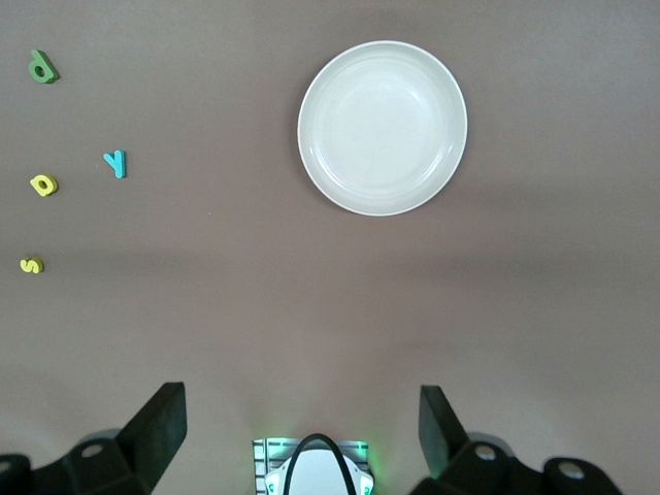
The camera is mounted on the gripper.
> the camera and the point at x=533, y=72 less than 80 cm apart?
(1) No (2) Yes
2
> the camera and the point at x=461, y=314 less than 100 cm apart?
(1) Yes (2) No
1
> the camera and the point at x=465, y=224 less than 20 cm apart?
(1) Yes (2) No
2
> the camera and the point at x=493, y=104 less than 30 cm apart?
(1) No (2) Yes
1
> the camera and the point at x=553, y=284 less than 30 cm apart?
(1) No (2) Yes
1
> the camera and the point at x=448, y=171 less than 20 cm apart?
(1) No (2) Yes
1
